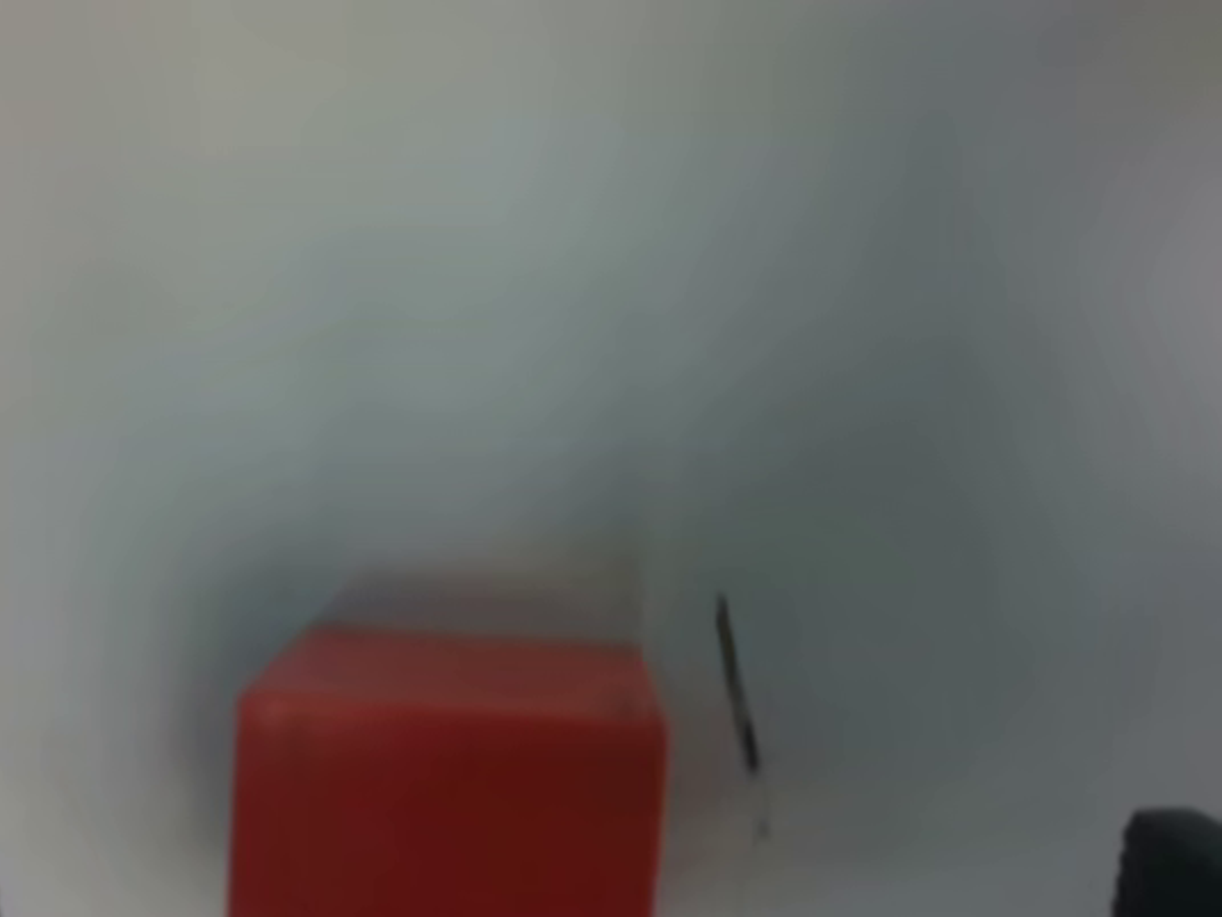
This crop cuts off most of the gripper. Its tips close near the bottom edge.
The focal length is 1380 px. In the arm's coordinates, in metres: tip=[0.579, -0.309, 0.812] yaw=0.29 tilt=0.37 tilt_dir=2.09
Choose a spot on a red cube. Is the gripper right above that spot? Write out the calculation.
Red cube: at (443, 856)
Spot straight below the gripper: (527, 880)
Gap right in the image ≈ -0.008 m
Gap up in the image ≈ 0.002 m
Image right, in the arm's axes = (cos(yaw), sin(yaw)) = (cos(0.29), sin(0.29)) = (0.958, 0.286)
Image up, in the arm's axes = (-sin(yaw), cos(yaw)) = (-0.286, 0.958)
Move = gap right × image right + gap up × image up = -0.008 × (0.958, 0.286) + 0.002 × (-0.286, 0.958) = (-0.008, 0.000) m
Goal = tip + move = (0.579, -0.309) + (-0.008, 0.000) = (0.571, -0.309) m
Length of the move = √((-0.008)² + 0.000²) = 0.008 m
Lined up (within 0.02 m)? 0.008 < 0.02, so yes
